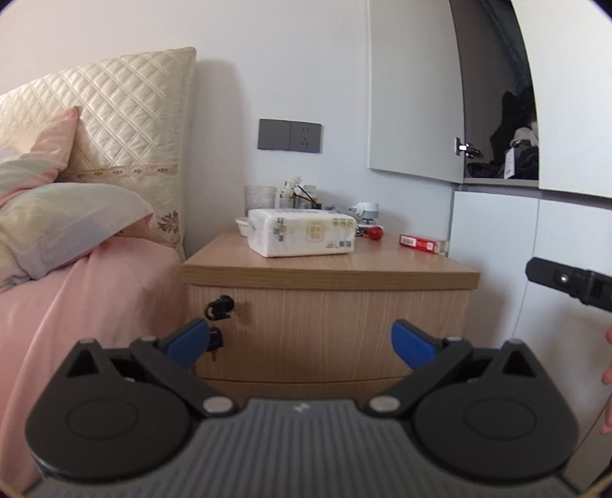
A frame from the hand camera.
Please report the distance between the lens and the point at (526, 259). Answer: The depth is 55.5 cm.
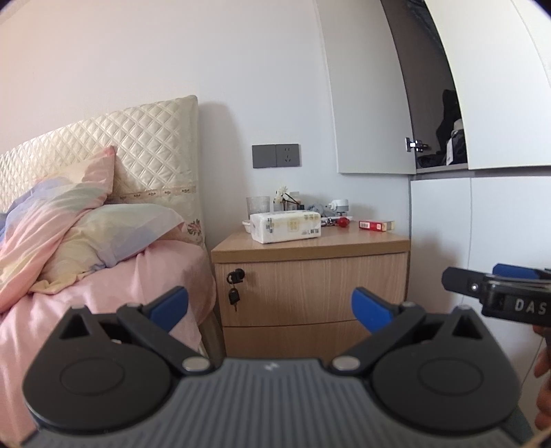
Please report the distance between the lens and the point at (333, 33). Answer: The depth is 82.7 cm.
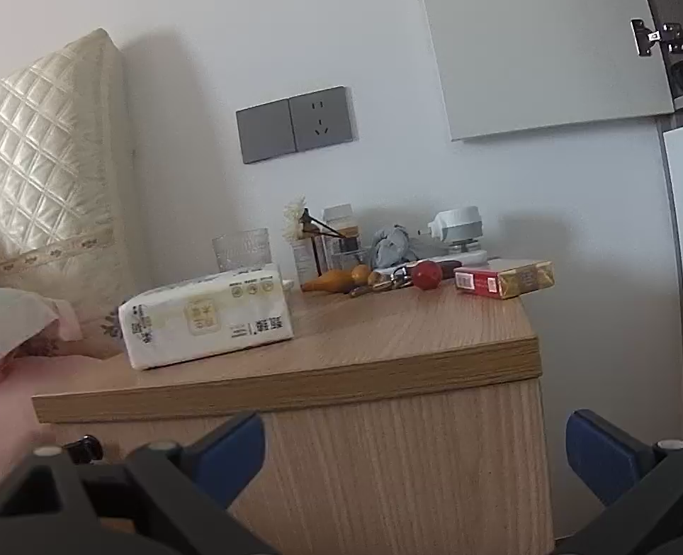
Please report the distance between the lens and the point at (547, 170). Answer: The depth is 73.0 cm.
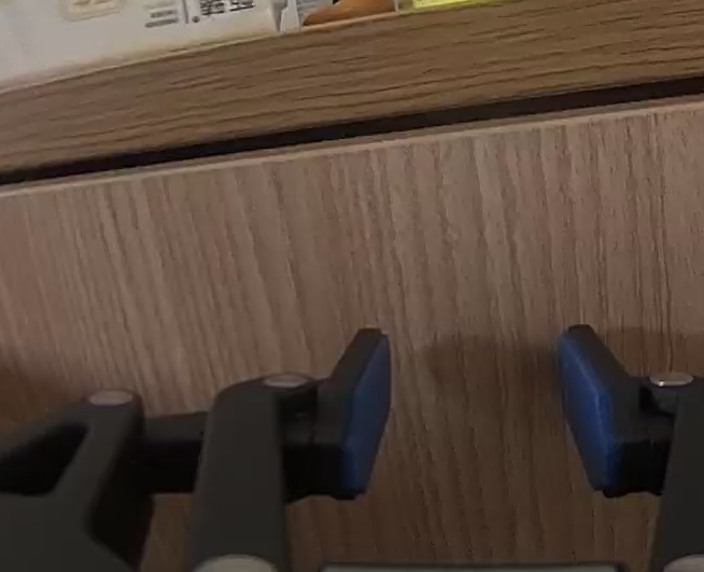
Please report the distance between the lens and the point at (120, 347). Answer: The depth is 18.1 cm.
